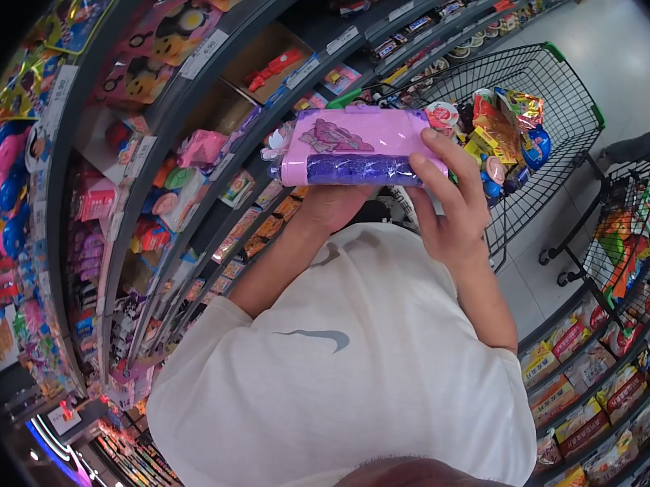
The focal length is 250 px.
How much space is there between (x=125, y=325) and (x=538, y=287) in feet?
7.425

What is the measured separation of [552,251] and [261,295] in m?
1.395

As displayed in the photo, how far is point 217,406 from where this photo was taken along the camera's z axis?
0.148 meters

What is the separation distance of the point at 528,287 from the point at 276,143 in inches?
59.18

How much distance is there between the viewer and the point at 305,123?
0.231 m

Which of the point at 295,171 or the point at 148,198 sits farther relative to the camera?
the point at 148,198

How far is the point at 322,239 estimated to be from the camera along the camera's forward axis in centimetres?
34.0

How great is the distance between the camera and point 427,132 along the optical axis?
0.178 metres

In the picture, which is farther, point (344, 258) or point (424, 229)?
point (344, 258)

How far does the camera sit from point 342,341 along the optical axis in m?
0.206

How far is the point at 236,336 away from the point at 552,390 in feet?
4.605

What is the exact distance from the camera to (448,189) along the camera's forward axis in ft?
0.568

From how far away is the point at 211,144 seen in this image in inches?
21.30

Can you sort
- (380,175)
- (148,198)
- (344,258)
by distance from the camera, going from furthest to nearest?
(148,198) > (344,258) > (380,175)

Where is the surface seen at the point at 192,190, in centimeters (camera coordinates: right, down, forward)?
(-39.8, -16.1, 66.2)

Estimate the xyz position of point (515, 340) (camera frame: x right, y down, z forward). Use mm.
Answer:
(296, 152, 286)

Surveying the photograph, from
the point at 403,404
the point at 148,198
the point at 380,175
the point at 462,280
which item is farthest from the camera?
the point at 148,198

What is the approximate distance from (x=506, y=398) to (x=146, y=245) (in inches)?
36.43

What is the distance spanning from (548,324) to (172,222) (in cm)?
192.2

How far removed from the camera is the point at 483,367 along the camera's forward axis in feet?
0.650

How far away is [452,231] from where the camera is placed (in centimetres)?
19.6

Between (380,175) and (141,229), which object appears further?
(141,229)

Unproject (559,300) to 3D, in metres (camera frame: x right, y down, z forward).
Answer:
(1.393, 0.328, 0.969)
